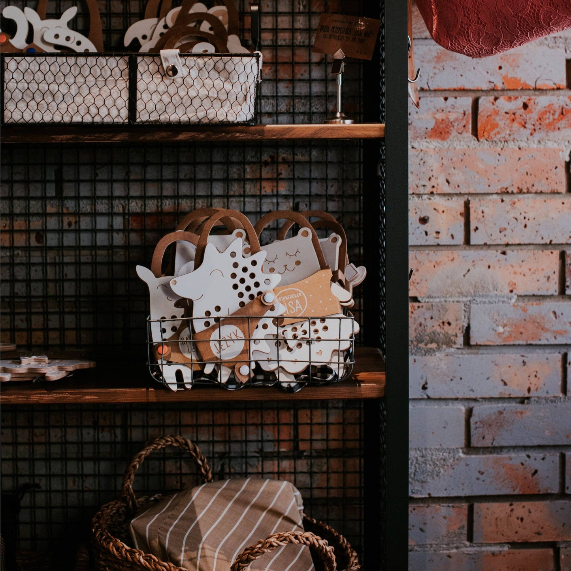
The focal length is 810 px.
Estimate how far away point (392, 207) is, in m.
1.173
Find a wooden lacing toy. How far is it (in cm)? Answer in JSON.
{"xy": [228, 301], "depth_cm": 117.1}
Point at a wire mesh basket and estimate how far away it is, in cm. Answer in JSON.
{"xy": [251, 351], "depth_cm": 116.6}
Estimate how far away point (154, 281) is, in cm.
118.9
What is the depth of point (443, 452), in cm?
146.1
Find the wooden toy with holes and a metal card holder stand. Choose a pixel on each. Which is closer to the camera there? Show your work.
Wooden toy with holes: at (224, 275), depth ≈ 116.7 cm
Metal card holder stand: at (340, 80), depth ≈ 131.4 cm
Compare the depths: 116.7 < 131.4
Closer to the camera: wooden toy with holes
